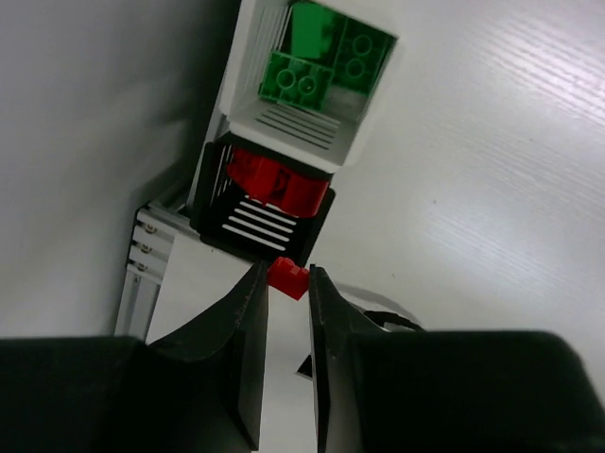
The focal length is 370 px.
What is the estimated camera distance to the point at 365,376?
4.1 centimetres

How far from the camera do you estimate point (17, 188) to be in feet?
0.80

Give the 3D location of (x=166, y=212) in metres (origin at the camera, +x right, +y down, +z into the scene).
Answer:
(-0.153, -0.016, 0.406)

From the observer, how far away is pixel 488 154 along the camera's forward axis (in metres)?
0.30

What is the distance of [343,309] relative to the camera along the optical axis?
0.10m

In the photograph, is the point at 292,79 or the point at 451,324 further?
the point at 451,324

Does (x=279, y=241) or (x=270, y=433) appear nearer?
(x=279, y=241)

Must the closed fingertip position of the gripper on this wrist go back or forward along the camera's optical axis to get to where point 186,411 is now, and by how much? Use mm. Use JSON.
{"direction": "back", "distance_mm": 92}

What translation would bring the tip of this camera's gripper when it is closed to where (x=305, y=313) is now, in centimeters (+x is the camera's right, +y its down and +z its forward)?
(0.6, 7.8, 26.3)

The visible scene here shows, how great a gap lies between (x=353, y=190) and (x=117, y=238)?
0.910 feet

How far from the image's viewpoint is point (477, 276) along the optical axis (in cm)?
35.4

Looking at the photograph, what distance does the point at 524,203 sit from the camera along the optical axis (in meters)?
0.31

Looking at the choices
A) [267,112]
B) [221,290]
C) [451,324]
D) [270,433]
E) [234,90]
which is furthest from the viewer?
[270,433]

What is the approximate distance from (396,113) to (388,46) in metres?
0.06

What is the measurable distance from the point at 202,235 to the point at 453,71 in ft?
0.72

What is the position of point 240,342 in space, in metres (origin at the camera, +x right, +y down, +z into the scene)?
(-0.017, 0.029, 0.094)

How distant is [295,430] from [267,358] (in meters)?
0.15

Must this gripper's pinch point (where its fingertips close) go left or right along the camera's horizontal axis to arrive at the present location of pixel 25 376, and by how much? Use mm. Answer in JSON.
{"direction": "left", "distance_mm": 18}

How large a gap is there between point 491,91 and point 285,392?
42.1 centimetres

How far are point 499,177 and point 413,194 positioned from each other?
0.07 meters

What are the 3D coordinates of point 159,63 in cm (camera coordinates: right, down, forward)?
(-13.4, -15.0, 33.6)

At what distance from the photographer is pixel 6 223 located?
24.8cm

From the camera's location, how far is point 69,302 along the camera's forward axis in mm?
388

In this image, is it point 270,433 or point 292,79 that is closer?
point 292,79

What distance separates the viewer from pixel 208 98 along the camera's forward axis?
0.47m

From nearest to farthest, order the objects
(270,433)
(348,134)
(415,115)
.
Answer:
(348,134)
(415,115)
(270,433)

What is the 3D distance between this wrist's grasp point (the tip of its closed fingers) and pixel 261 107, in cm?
14.5
